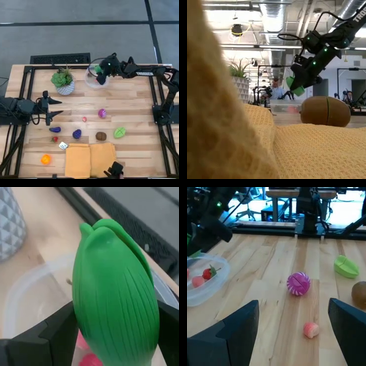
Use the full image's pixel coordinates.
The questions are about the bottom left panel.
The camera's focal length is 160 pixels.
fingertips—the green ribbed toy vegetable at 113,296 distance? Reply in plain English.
The fingertips are 40 millimeters from the green ribbed toy vegetable at 113,296.
